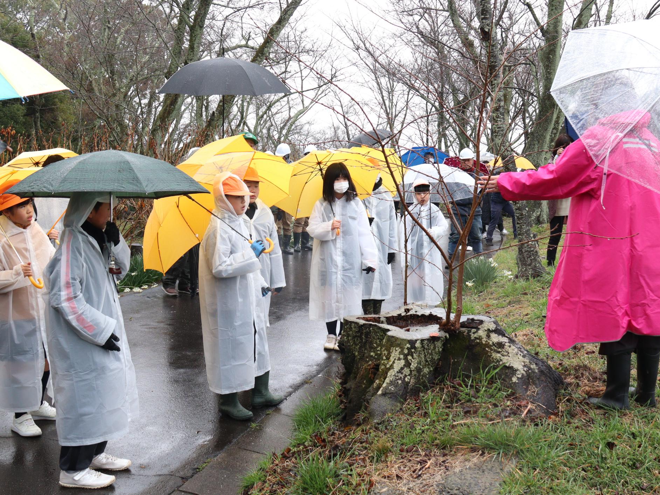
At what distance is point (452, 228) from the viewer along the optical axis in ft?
44.3

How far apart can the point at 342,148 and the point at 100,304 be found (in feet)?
11.5

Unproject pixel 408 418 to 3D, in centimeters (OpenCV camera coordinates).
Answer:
(47, 102, 347)

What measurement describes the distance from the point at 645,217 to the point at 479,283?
5224mm

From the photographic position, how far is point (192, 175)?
4.96m

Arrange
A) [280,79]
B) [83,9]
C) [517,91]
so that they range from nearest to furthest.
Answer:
[280,79] < [83,9] < [517,91]

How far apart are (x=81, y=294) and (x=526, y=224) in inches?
252

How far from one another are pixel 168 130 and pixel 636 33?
362 inches

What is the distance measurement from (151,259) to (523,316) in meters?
3.93

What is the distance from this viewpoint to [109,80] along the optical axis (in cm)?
1685

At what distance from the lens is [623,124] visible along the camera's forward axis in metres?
3.11

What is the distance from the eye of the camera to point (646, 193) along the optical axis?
10.9 ft

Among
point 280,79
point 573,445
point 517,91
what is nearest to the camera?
point 573,445

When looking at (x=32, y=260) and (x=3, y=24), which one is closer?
(x=32, y=260)

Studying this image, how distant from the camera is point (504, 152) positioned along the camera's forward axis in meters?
3.92

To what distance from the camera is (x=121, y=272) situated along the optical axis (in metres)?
3.56

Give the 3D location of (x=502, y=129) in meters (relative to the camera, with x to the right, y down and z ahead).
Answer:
(2.39, -1.64, 8.03)

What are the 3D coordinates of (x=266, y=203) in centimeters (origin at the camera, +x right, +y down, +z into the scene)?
(-63, -43, 571)

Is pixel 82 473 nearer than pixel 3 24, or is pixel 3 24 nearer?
pixel 82 473

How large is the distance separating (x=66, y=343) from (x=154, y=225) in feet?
4.88

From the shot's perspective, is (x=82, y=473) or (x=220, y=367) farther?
(x=220, y=367)

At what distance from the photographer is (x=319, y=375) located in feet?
17.5

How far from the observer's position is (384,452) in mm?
3227
